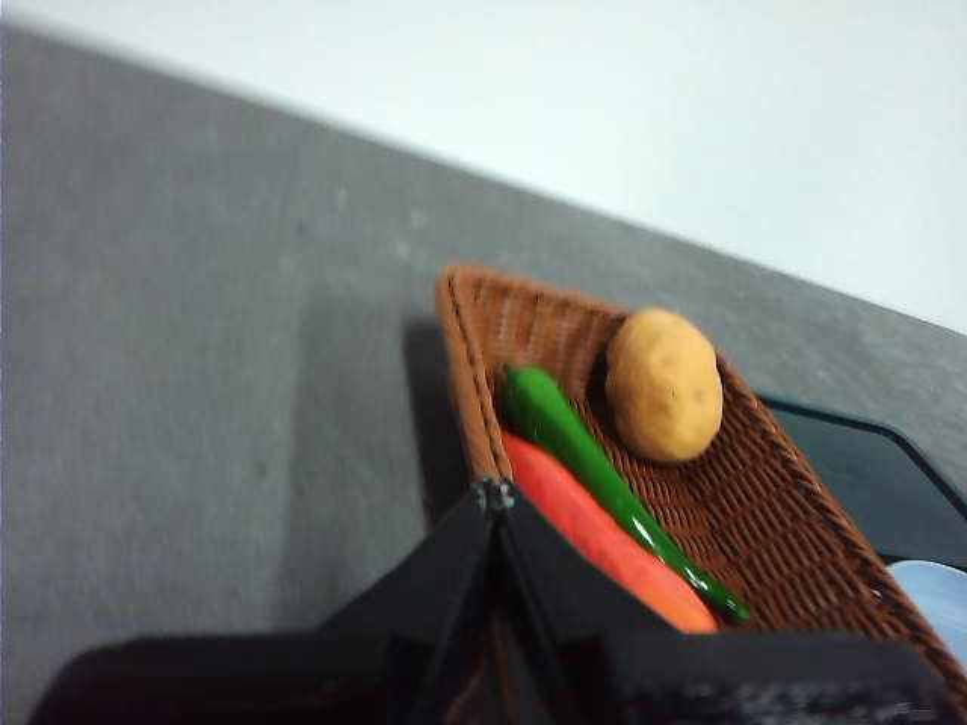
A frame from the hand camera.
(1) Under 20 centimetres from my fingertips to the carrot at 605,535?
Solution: yes
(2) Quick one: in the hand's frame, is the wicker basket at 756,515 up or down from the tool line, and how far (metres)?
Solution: down by 0.128 metres
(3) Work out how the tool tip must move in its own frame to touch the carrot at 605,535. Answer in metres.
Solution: right by 0.044 metres, down by 0.093 metres and forward by 0.133 metres
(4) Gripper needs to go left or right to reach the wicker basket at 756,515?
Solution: right
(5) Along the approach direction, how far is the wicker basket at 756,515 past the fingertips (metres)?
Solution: 0.202 metres
